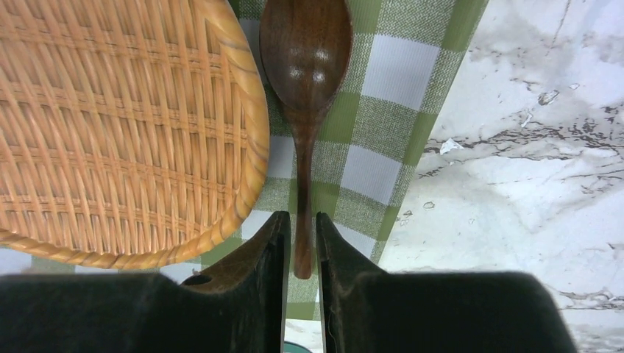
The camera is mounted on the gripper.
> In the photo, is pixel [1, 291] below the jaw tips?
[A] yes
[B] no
A
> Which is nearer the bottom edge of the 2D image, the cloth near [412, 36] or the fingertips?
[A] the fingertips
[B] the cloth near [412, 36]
A
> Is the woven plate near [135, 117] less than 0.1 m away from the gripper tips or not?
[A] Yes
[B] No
A
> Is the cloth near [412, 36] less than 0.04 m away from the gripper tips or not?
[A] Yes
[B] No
B
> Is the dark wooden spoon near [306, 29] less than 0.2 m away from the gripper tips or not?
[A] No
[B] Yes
B
